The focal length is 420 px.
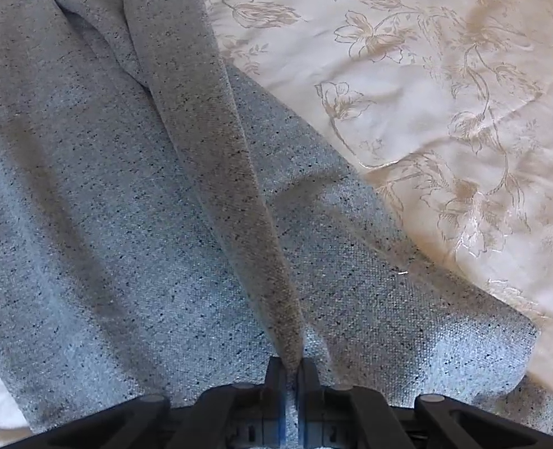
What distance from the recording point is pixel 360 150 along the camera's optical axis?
0.304 metres

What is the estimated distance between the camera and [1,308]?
0.708 feet

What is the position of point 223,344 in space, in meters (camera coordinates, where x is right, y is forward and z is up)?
(-0.029, 0.222, -0.065)

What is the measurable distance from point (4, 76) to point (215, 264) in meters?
0.267

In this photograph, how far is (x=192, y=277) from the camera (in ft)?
0.777

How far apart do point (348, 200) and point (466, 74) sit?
24.5 centimetres

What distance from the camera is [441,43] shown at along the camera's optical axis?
0.394 m

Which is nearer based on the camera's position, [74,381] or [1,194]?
[74,381]

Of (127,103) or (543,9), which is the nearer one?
(127,103)

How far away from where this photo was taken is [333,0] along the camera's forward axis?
1.325 feet

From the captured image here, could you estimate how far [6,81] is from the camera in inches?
11.71

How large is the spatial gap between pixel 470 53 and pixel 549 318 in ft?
0.953

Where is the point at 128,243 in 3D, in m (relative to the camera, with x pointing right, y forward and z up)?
(-0.089, 0.242, -0.010)

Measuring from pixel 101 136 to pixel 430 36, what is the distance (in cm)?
33.9

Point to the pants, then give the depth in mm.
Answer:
(85, 167), 264 mm

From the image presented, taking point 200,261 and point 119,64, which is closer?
point 200,261

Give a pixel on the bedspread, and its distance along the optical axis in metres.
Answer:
(478,94), 0.363 metres

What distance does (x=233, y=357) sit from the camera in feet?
0.718

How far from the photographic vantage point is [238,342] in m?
0.223
